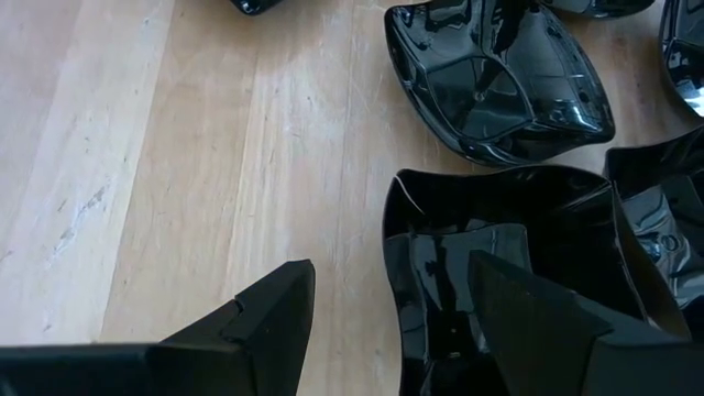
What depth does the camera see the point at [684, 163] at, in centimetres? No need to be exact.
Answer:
16cm or so.
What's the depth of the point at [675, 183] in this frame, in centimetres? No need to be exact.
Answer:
Looks like 16cm.
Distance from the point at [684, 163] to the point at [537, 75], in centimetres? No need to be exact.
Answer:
About 8cm apart.
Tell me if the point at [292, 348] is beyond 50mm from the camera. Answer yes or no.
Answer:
Yes
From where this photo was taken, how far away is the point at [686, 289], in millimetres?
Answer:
I'd say 157mm.
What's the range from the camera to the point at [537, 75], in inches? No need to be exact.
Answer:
Roughly 6in from the viewpoint.
